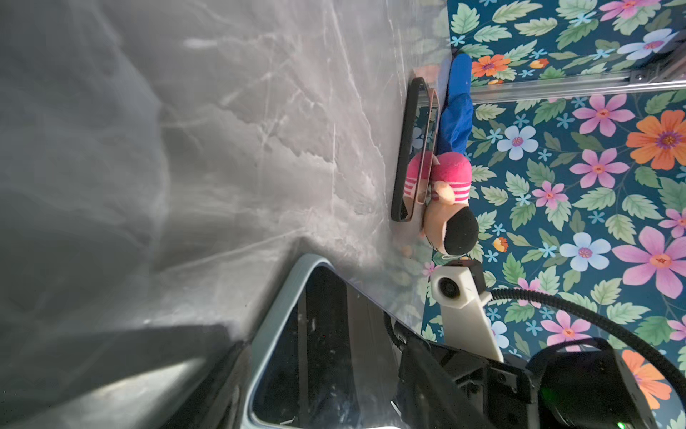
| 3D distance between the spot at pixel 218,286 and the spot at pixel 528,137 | 32.3 inches |
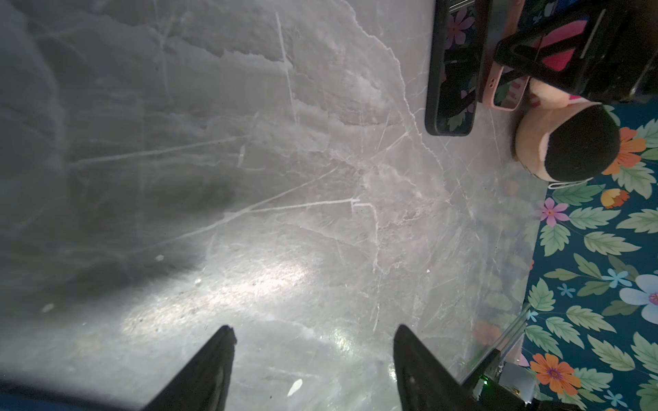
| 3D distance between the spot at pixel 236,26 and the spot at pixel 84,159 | 3.3 inches |
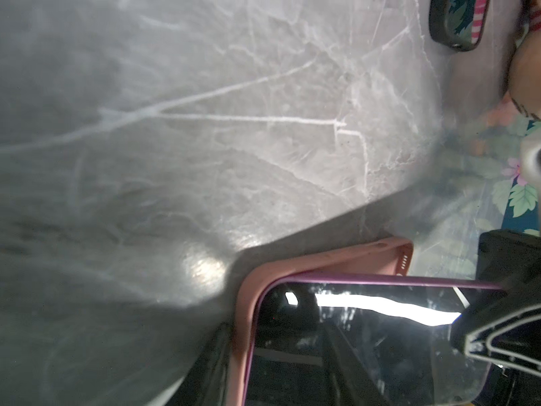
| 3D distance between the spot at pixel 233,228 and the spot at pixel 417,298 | 4.3 inches |
